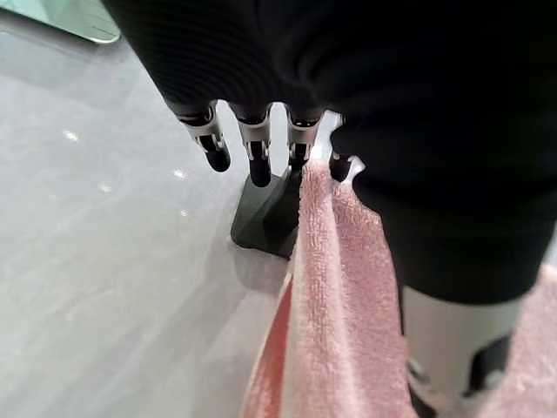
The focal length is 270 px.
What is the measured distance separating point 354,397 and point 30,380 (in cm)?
18.5

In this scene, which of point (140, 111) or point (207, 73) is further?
point (140, 111)

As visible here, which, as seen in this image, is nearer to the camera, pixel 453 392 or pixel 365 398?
pixel 453 392

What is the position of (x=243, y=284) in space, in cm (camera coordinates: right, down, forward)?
(-3.2, 4.5, 20.8)

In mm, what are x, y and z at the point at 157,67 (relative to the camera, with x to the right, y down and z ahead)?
(-35, -44, 76)

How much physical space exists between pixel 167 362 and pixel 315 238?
129 millimetres

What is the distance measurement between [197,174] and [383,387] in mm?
197

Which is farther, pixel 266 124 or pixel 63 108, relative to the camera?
pixel 63 108

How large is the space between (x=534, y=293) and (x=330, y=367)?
0.596 feet

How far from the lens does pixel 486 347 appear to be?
5.5 cm

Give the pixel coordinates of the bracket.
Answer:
(269, 218)

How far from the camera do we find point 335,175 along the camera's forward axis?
17.0 cm

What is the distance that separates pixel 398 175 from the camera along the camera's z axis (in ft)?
0.18

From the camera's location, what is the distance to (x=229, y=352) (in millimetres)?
192

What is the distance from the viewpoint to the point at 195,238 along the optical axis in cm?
21.0

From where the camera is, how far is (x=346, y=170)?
16.7 cm

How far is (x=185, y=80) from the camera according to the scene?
8.1 centimetres

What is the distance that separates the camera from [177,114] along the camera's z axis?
11.0 centimetres
